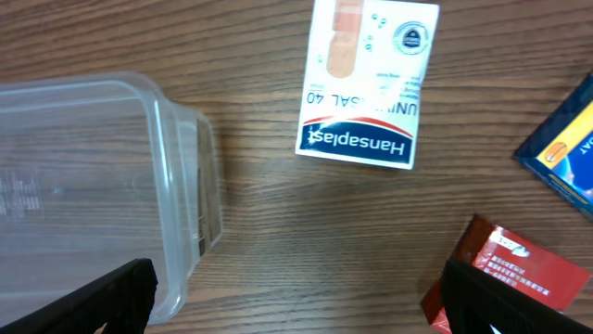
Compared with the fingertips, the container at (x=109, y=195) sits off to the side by 16 centimeters left.
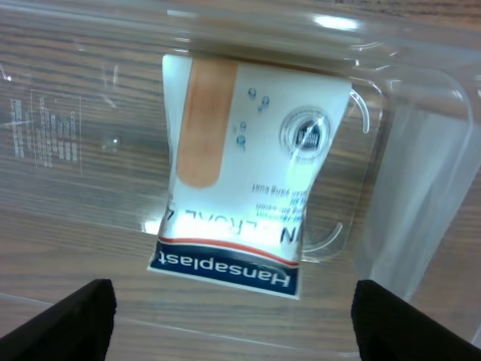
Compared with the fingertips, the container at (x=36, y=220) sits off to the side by 13 centimeters left.
